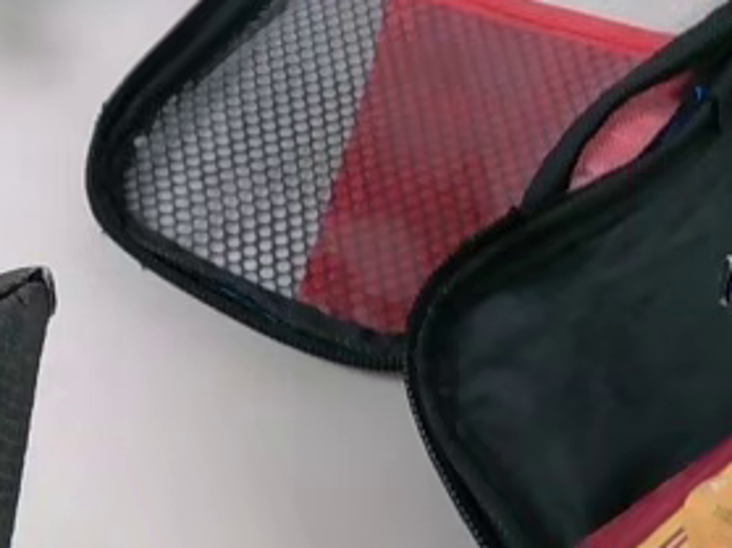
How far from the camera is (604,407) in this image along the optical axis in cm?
23.3

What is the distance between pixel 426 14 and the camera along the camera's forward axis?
11.65 inches

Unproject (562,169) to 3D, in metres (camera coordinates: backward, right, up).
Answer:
(-0.260, 0.048, 0.026)

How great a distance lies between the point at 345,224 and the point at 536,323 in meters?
0.054

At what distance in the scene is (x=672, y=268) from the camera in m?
0.249

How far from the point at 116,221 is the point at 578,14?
0.141 metres

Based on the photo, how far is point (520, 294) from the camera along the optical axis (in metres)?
0.247

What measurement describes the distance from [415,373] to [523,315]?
30mm

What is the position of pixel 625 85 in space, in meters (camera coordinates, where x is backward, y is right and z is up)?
(-0.273, 0.067, 0.049)

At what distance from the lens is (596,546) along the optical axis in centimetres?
20.9

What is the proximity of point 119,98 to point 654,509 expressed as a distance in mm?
168

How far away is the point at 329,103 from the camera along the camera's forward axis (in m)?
0.283

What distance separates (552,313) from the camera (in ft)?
0.804

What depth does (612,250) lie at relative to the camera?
252mm

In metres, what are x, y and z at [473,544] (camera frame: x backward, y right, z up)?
(-0.234, 0.023, -0.059)

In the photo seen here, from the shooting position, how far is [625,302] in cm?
24.6
